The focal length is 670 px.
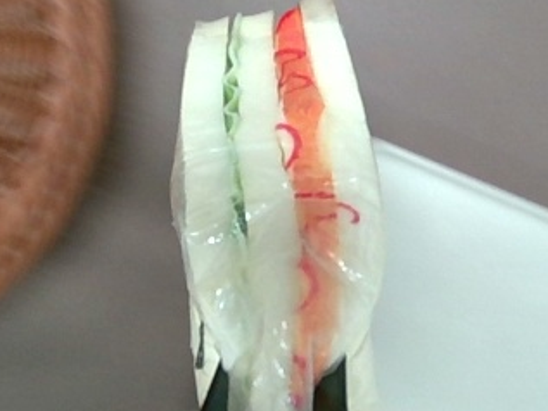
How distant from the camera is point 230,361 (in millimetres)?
156

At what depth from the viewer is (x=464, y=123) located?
0.352 m

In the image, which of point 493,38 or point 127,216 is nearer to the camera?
point 493,38

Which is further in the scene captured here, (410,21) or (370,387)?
(410,21)

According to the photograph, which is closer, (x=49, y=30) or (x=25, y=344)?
(x=49, y=30)

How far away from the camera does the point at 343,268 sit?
0.161 m

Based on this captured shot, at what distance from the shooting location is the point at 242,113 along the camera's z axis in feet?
0.607

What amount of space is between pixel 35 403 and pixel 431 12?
0.306 m

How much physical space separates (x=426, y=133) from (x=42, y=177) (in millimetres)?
193

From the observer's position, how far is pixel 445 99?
1.148 ft

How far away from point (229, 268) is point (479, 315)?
0.249 meters

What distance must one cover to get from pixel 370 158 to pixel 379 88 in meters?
0.184

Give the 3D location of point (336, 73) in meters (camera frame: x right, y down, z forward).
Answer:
(0.018, -0.038, 0.189)

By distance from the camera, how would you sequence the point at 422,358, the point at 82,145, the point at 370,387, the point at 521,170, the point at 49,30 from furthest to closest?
1. the point at 422,358
2. the point at 521,170
3. the point at 49,30
4. the point at 82,145
5. the point at 370,387

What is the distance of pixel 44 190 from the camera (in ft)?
1.035

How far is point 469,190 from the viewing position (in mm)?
358

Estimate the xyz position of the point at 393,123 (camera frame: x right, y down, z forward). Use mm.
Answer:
(64, -44, 354)

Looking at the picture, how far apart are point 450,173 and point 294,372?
232 mm

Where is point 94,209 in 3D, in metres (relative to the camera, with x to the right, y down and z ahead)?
(-0.095, 0.002, 0.369)

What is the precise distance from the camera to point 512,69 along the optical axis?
0.345m

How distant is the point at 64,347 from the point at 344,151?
26.7 centimetres

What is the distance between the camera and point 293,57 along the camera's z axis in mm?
194

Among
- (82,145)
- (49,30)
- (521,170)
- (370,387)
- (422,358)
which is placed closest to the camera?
(370,387)
